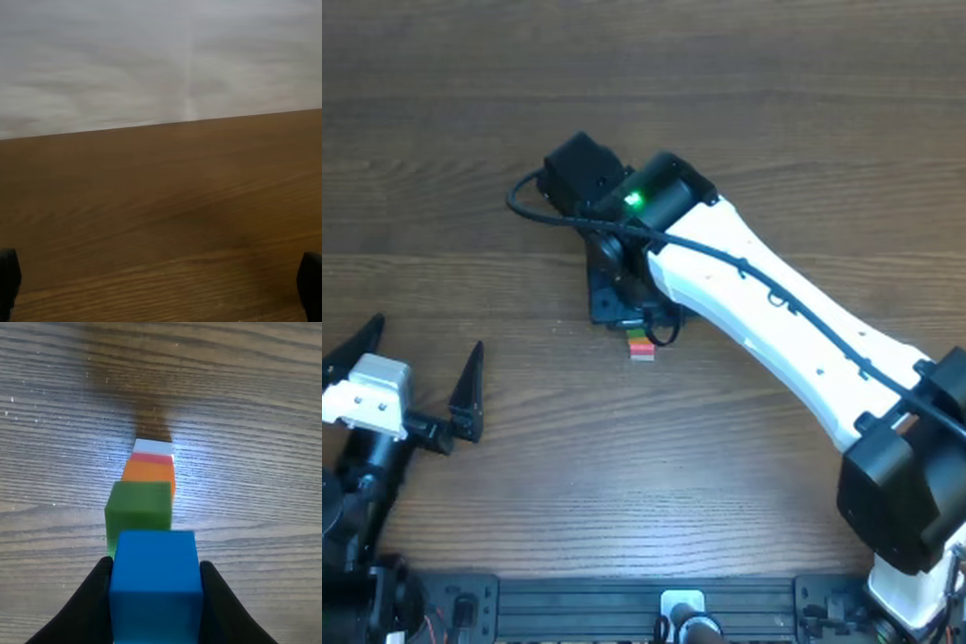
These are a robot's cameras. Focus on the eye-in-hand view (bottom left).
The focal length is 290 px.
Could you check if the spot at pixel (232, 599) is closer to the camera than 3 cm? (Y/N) N
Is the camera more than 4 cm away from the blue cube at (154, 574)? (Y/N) Y
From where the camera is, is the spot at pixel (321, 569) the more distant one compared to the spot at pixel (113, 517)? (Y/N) Y
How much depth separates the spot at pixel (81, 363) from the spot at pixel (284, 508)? 4.3 cm
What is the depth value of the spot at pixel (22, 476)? 21.5 cm
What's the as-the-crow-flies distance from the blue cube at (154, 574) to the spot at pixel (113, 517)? 3.9 cm
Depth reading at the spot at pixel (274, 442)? 20.6 cm
